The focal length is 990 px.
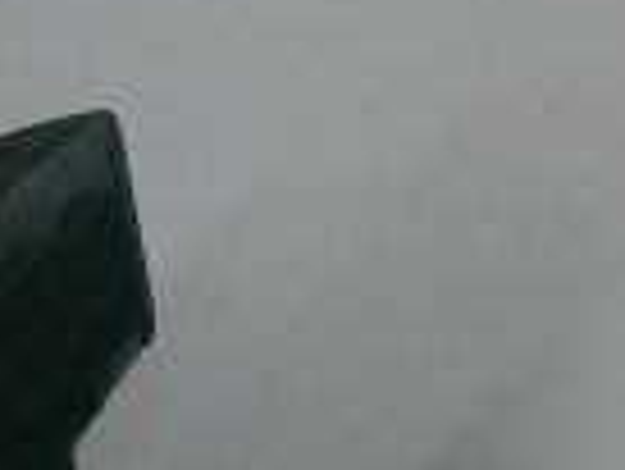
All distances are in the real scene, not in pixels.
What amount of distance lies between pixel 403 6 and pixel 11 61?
2.83 inches

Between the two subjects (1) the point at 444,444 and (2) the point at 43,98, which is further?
(2) the point at 43,98

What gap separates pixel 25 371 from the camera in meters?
0.08

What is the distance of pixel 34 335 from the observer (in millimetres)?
78

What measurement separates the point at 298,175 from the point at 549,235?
0.142 feet

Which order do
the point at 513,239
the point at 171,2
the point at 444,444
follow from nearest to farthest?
the point at 444,444 < the point at 513,239 < the point at 171,2

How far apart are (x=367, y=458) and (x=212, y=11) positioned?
10.0 centimetres

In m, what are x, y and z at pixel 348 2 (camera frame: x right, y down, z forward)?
(0.008, -0.046, 0.200)

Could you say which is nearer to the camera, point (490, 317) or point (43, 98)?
point (490, 317)

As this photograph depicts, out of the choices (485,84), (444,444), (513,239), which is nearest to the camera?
(444,444)

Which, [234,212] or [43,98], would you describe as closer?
[234,212]

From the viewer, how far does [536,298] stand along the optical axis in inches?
5.94

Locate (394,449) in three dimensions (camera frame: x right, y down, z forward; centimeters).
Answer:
(1.2, 2.9, 13.8)

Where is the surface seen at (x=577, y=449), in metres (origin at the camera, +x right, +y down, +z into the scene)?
(0.036, 0.030, 0.134)

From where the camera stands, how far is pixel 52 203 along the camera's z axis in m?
0.08

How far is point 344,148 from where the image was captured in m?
0.17

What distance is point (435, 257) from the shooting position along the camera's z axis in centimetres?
15.7

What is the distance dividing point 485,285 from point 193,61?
0.07 m

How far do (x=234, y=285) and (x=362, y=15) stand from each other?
0.219 ft

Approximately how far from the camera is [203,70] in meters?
0.19

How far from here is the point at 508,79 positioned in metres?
0.18

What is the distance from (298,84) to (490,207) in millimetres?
45

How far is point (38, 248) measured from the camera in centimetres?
7.8
